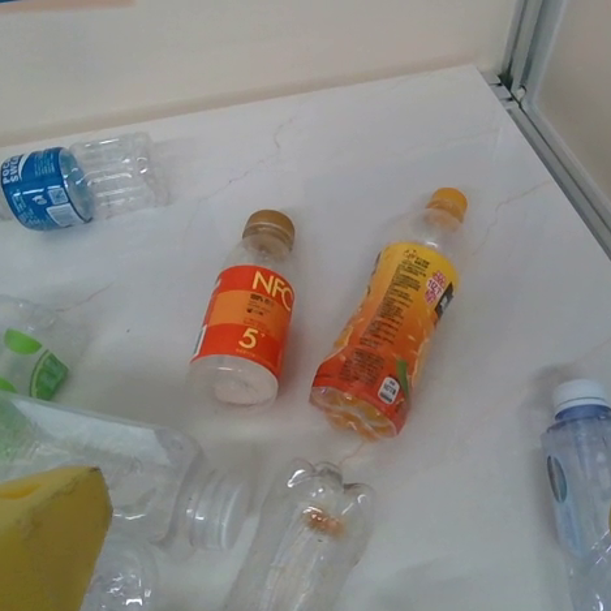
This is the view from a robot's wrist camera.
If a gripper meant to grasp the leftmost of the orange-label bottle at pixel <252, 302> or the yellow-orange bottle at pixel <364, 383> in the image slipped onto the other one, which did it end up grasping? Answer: The yellow-orange bottle.
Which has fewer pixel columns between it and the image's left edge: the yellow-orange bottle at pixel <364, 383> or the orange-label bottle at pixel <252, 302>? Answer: The orange-label bottle.
